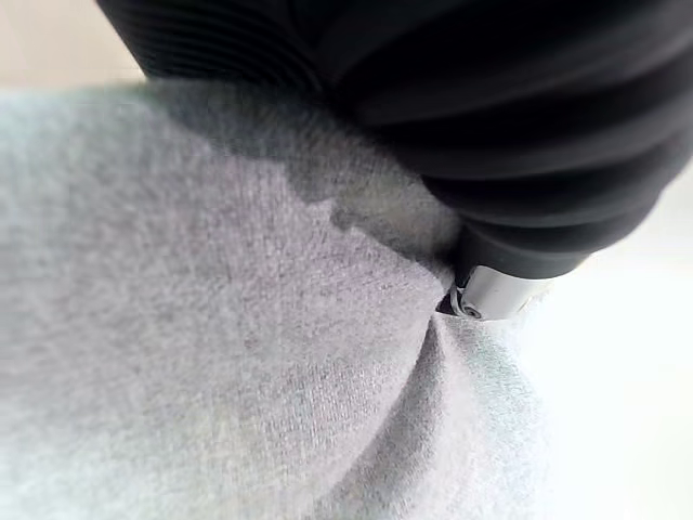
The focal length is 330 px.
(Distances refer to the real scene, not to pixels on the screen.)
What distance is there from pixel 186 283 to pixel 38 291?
0.028 meters

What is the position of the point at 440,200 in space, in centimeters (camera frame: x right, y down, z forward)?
(2.0, -1.7, 7.8)

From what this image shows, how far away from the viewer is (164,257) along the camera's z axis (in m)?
0.077

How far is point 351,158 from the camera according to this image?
0.085 metres

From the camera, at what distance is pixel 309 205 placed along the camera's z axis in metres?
0.086

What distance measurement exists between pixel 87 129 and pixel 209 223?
0.090ft

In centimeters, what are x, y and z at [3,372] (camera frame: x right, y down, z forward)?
(-7.7, 2.2, 7.1)

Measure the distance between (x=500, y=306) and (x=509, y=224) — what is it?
3.7cm

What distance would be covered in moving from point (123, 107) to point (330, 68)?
0.041m

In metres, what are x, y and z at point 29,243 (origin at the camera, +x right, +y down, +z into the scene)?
(-0.062, -0.005, 0.063)

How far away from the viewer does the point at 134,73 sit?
291 mm

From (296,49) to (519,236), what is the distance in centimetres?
6.2

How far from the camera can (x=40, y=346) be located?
0.241 feet

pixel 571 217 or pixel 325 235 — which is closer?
pixel 571 217

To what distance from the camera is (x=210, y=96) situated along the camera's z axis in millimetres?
68

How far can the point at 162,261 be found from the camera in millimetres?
78

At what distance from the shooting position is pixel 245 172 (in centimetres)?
7.7

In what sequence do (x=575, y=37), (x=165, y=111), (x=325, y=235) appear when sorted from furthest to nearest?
(x=325, y=235)
(x=165, y=111)
(x=575, y=37)

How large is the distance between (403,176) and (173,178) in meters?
0.056

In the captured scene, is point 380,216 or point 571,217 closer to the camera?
point 571,217

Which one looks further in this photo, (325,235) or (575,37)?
(325,235)

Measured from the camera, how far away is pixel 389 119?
2.58 inches

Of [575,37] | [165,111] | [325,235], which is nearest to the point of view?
[575,37]
